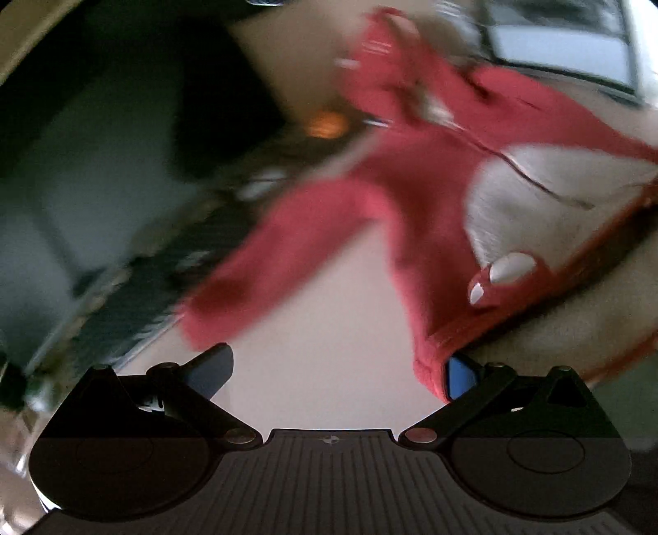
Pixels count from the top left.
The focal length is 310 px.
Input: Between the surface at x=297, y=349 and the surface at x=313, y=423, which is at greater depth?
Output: For the surface at x=297, y=349 versus the surface at x=313, y=423, the deeper object is the surface at x=297, y=349.
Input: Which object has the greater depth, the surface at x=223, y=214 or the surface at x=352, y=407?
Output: Depth comparison of the surface at x=223, y=214 and the surface at x=352, y=407: the farther is the surface at x=223, y=214.
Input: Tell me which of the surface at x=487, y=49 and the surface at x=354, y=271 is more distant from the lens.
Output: Of the two, the surface at x=487, y=49 and the surface at x=354, y=271, the farther is the surface at x=487, y=49.
